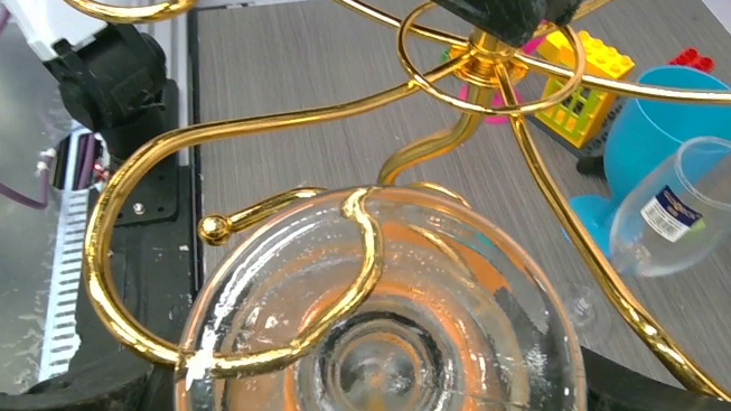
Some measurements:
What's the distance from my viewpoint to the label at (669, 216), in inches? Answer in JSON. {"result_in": 10.5}
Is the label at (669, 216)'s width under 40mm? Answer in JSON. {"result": true}
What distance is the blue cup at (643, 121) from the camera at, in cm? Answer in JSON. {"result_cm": 34.8}
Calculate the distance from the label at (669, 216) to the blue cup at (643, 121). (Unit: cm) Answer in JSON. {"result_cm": 11.3}
